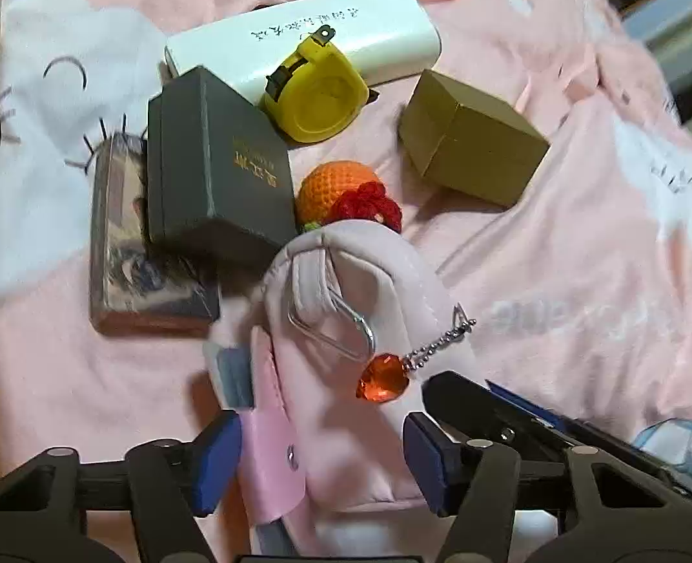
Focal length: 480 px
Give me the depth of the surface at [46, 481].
76mm.
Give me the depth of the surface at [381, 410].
163mm.
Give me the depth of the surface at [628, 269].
256mm.
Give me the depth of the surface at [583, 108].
309mm.
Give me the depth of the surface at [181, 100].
183mm.
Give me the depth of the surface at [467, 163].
239mm.
